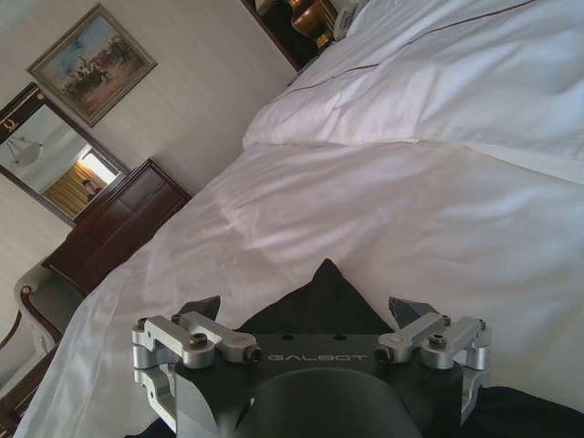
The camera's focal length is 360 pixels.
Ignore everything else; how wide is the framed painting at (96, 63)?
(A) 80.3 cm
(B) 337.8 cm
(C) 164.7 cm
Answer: A
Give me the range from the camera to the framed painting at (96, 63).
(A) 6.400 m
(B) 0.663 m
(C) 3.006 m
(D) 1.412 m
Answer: C
